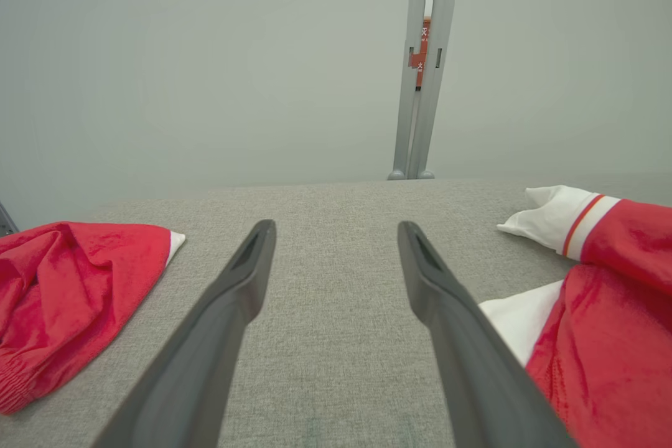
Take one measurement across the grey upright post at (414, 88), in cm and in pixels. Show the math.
Actual size ≈ 8.0 cm
Edges: (400, 87), (439, 92)
Size in the image = sqrt((439 - 400)^2 + (92 - 87)^2) = 39 px
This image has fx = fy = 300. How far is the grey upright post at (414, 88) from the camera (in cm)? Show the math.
Depth = focal length * actual size / size in the image = 300 * 8.0 / 39 = 61.5 cm
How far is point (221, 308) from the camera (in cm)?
6.9
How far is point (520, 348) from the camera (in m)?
0.189
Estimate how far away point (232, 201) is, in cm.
36.7
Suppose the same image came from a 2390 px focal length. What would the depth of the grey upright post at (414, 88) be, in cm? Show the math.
Depth = focal length * actual size / size in the image = 2390 * 8.0 / 39 = 490.3 cm
